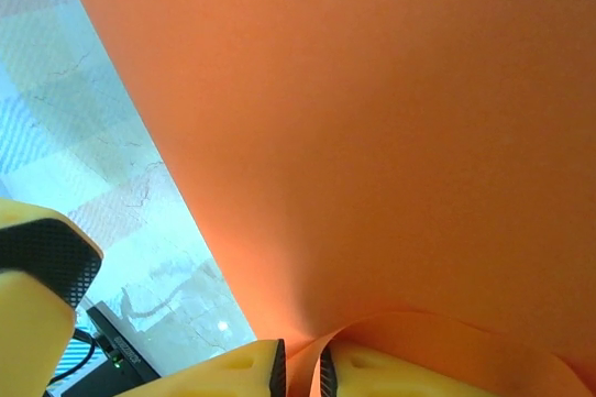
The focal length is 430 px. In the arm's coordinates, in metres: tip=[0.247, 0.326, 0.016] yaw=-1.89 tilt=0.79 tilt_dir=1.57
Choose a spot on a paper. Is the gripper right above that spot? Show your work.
Paper: at (411, 98)
Going straight down, the gripper lands at: (303, 361)
Gap right in the image ~ 0.013 m
Gap up in the image ~ 0.063 m
Image right, in the arm's axes = (cos(yaw), sin(yaw)) = (cos(-1.89), sin(-1.89)) = (-0.314, -0.949)
Image up, in the arm's axes = (-sin(yaw), cos(yaw)) = (0.949, -0.314)
Move = gap right * image right + gap up * image up = 0.013 * (-0.314, -0.949) + 0.063 * (0.949, -0.314) = (0.056, -0.032) m
Goal = tip + move = (0.247, 0.326) + (0.056, -0.032) = (0.303, 0.294) m
Length of the move = sqrt(0.056**2 + (-0.032)**2) = 0.064 m
Lined up (within 0.02 m)? 0.064 >= 0.02, so no
